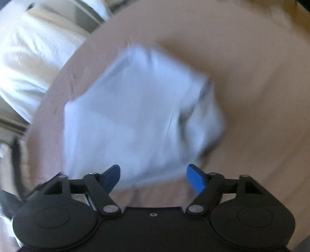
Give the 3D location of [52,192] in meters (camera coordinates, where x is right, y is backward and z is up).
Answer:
(-0.063, -0.066, -0.035)

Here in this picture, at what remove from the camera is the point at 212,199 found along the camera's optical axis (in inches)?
2.53

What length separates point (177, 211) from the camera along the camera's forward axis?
57mm

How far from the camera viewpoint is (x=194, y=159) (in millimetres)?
189

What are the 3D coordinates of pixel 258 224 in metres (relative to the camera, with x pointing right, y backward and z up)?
(0.043, -0.038, -0.036)

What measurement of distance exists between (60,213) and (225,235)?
2.68 inches

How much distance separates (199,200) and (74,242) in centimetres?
5.9

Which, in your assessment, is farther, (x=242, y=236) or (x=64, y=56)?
(x=64, y=56)

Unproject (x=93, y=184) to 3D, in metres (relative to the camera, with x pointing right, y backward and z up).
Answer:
(-0.037, -0.078, -0.030)

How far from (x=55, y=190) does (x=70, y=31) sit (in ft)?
3.686

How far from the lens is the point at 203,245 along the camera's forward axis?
0.036 m

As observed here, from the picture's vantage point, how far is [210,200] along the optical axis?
0.063 metres

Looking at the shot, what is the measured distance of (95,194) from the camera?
68 mm

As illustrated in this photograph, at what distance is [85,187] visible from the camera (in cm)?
7.9

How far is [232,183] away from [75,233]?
0.298 ft

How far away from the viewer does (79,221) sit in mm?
45

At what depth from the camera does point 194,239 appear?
0.039 m

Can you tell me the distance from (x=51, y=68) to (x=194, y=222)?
1142mm

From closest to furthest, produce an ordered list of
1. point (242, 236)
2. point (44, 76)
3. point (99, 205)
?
point (242, 236) → point (99, 205) → point (44, 76)

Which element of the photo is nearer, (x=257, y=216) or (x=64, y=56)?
(x=257, y=216)

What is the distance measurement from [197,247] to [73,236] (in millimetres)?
44

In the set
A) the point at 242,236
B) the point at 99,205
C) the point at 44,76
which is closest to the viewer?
the point at 242,236

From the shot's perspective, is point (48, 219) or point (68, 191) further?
point (68, 191)
